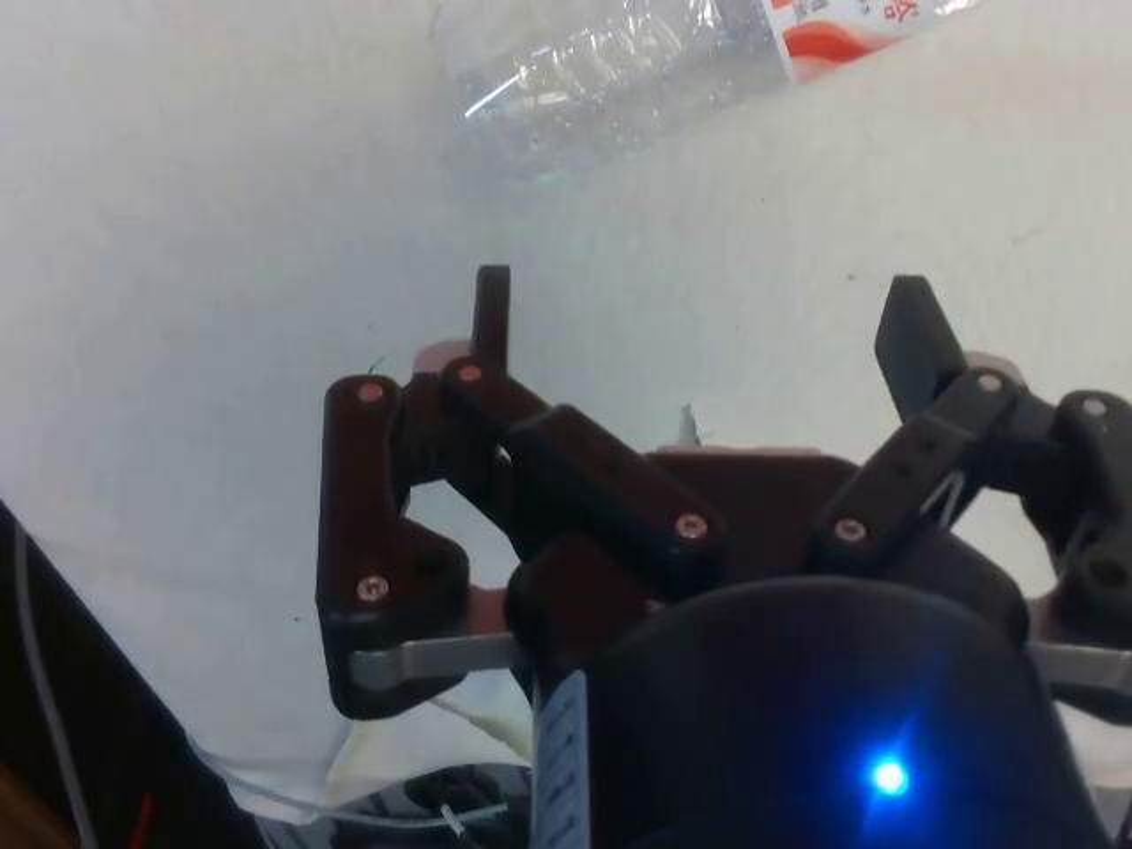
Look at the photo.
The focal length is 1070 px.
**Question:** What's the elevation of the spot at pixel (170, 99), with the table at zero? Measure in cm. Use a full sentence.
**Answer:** The spot at pixel (170, 99) is 0.0 cm above the table.

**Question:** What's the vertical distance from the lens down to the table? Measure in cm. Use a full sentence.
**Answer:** The camera is 39.9 cm above the table.

